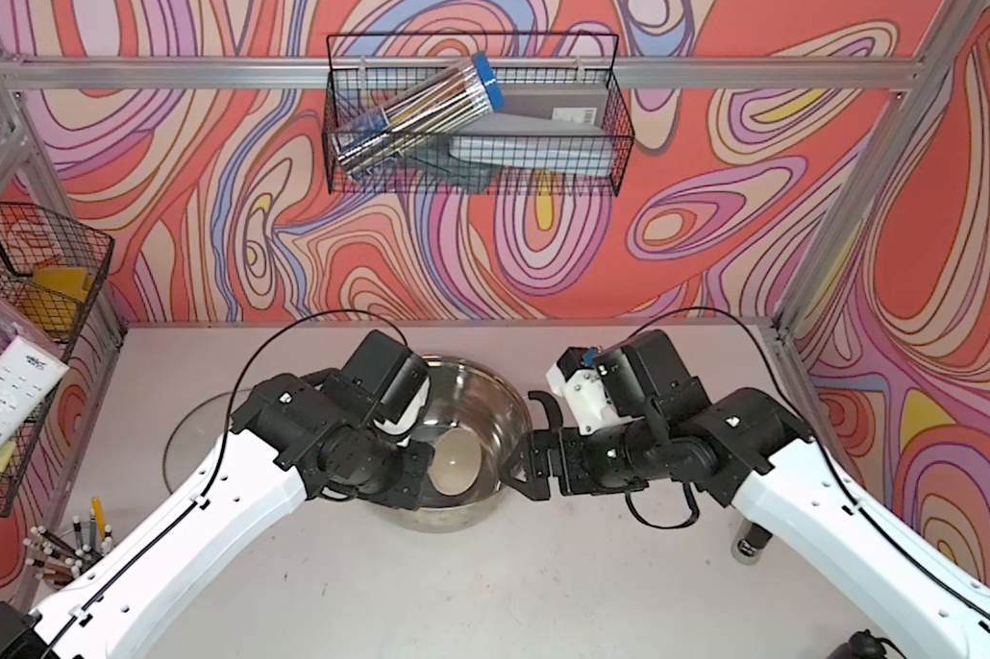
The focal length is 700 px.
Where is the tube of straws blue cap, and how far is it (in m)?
(469, 92), 0.788 m
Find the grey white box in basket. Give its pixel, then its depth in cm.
(559, 127), 90.0 cm
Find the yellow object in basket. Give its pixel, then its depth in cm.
(53, 294), 79.2 cm
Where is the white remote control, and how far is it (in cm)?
(12, 386), 69.3 cm
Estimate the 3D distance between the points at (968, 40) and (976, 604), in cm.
78.1
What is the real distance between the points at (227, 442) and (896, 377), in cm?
94.9
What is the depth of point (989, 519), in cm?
82.4
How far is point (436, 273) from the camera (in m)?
1.189
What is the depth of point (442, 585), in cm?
93.5
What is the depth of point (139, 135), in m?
0.992
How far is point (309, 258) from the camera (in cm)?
116.2
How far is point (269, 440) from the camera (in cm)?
49.6
